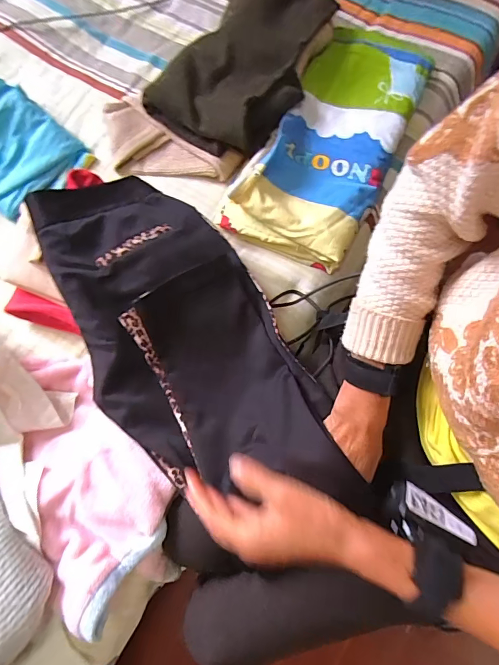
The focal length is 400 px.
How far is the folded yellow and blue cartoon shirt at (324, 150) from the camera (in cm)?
58.4
